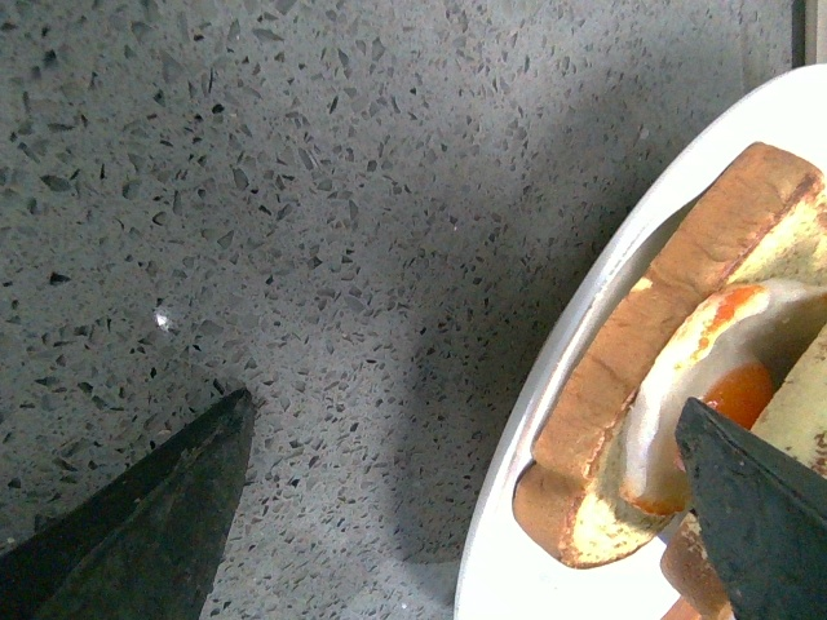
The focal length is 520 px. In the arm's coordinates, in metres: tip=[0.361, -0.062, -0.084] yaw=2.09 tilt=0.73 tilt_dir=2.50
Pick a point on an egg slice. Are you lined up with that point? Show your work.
Egg slice: pixel (657, 411)
Spot straight below the gripper: (394, 376)
Offset right in the image ≈ 0.062 m
Offset up in the image ≈ -0.014 m
Image right, in the arm's axes = (cos(yaw), sin(yaw)) = (cos(2.09), sin(2.09)) = (-0.496, 0.868)
Image up, in the arm's axes = (-sin(yaw), cos(yaw)) = (-0.868, -0.496)
Move = offset right × image right + offset up × image up = 0.062 × (-0.496, 0.868) + (-0.014) × (-0.868, -0.496) = (-0.019, 0.061) m
New position = tip + move = (0.361, -0.062) + (-0.019, 0.061) = (0.342, -0.001) m
Distance to move = √((-0.019)² + 0.061²) = 0.064 m
Lined up (within 0.02 m)? 0.064 ≥ 0.02, so no
